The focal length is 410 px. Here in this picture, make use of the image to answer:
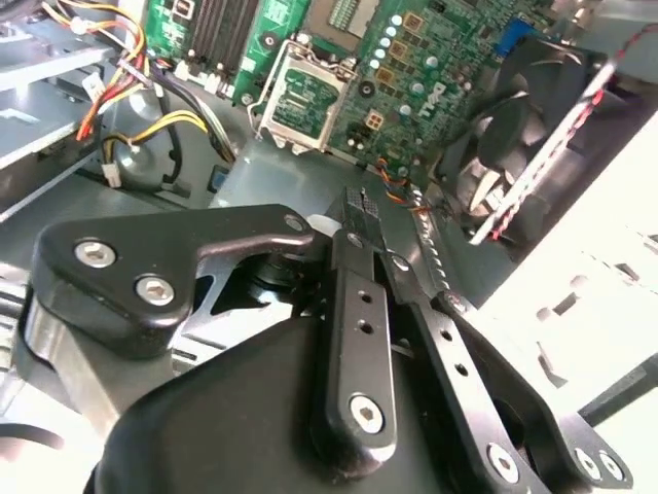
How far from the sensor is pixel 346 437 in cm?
5.8

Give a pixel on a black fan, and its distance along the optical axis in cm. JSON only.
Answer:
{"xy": [504, 124], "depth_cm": 20.8}

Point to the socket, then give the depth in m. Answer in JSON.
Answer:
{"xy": [303, 98], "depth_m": 0.296}

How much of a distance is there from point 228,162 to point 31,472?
35.7 centimetres

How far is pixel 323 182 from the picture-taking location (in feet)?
0.915

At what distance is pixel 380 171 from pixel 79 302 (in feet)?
0.925

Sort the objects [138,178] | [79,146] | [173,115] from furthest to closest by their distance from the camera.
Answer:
1. [138,178]
2. [79,146]
3. [173,115]

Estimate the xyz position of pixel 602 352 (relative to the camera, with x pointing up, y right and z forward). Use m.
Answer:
(-0.121, 0.309, 0.452)

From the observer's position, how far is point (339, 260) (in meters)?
0.108

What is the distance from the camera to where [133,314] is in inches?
2.60

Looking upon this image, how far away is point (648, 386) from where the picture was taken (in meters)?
1.688

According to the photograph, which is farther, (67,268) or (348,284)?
(348,284)

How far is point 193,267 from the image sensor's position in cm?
8.2

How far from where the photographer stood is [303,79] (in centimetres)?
29.0

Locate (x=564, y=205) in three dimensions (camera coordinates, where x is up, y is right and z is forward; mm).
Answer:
(17, 101, 172)

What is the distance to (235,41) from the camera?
0.273 m

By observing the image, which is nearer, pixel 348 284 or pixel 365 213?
pixel 348 284

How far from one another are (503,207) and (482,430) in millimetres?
130
